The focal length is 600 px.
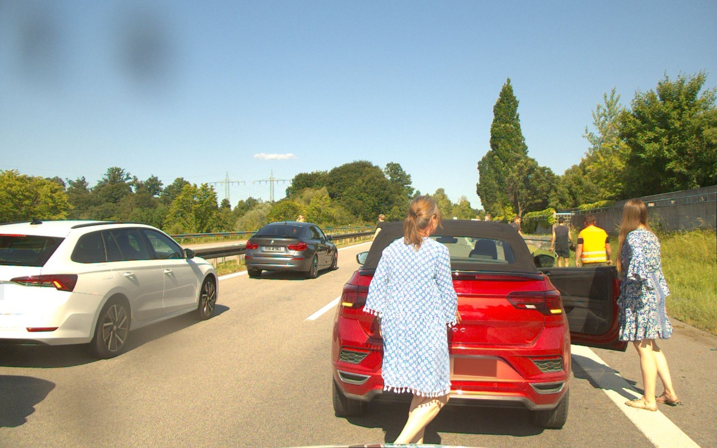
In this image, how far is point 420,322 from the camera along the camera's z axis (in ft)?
11.5

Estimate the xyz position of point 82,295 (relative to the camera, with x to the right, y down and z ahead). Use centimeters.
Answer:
(-288, 73, 616)

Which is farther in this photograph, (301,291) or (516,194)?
(516,194)

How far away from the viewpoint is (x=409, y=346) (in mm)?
3499

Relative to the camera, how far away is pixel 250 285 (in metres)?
14.1

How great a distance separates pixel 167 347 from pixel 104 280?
1174 millimetres

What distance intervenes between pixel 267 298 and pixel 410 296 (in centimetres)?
872

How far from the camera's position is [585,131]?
3956 cm

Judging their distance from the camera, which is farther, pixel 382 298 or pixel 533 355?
pixel 533 355

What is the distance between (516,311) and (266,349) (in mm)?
3972

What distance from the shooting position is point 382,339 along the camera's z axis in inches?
156

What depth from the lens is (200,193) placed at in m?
70.8

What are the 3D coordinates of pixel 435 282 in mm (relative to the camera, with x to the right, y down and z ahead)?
(430, 356, 3643)

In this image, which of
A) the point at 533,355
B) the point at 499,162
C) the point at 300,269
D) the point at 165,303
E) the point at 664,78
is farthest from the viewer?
the point at 499,162

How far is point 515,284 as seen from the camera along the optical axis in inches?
160

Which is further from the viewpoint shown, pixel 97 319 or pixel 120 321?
pixel 120 321

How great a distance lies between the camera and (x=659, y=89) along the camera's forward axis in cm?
2622

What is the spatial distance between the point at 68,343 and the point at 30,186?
139 ft

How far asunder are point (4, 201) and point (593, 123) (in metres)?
39.1

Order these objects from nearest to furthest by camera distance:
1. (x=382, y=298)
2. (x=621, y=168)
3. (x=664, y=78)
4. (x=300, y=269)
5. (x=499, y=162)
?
(x=382, y=298) < (x=300, y=269) < (x=664, y=78) < (x=621, y=168) < (x=499, y=162)

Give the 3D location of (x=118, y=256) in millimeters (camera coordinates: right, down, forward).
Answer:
(-2834, 400, 6949)

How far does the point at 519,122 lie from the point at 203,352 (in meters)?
57.6

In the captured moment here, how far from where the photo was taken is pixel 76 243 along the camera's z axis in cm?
642
